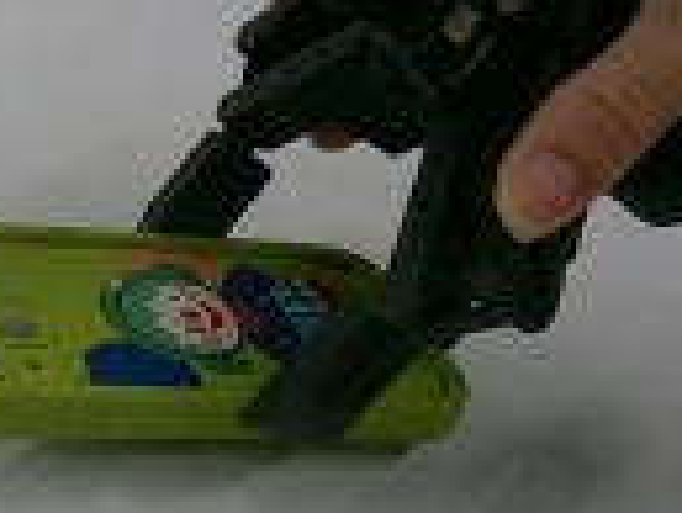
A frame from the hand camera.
Looking at this photo, what's the depth of the spot at (309,372)?
28.2 cm
Which has the larger depth value, the spot at (182,483) or the spot at (92,150)?
The spot at (92,150)
Can you tell how far the spot at (547,103) is from the camera?
27.0 cm
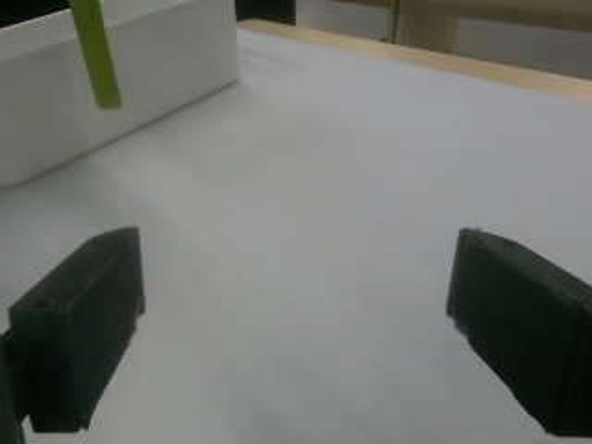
Looking at this photo, what's the depth of the spot at (45,426)?
6.5 cm
Which has the larger depth value, the spot at (274,132) or the spot at (422,76)?
The spot at (422,76)
Can you tell how far the spot at (115,113) is from the camera?
34.1 cm
